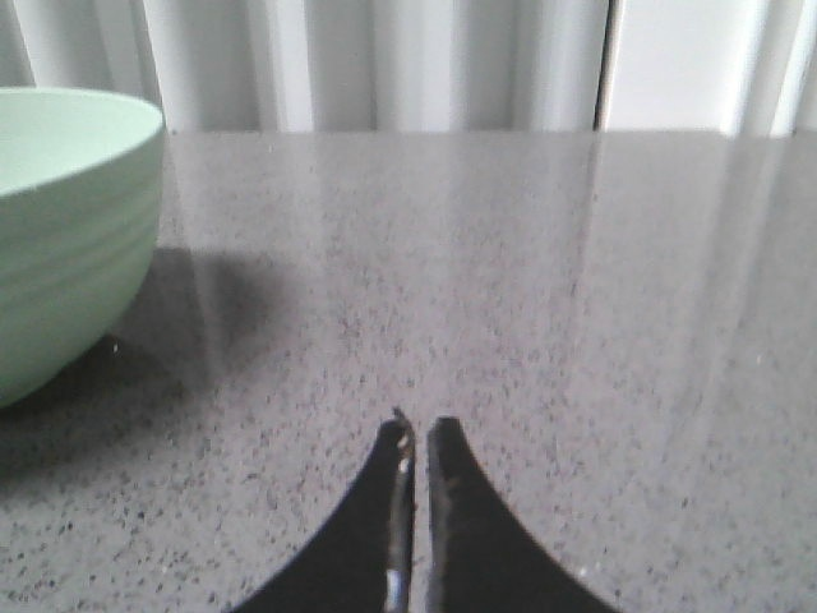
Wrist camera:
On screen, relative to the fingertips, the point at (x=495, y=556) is lower.
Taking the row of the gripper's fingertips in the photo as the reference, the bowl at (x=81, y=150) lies above it.
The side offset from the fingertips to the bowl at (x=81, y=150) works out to 16.1 cm to the left.
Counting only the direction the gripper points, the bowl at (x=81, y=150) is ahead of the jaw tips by 21.9 cm.
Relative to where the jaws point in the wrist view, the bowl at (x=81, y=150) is 2.8 cm up.
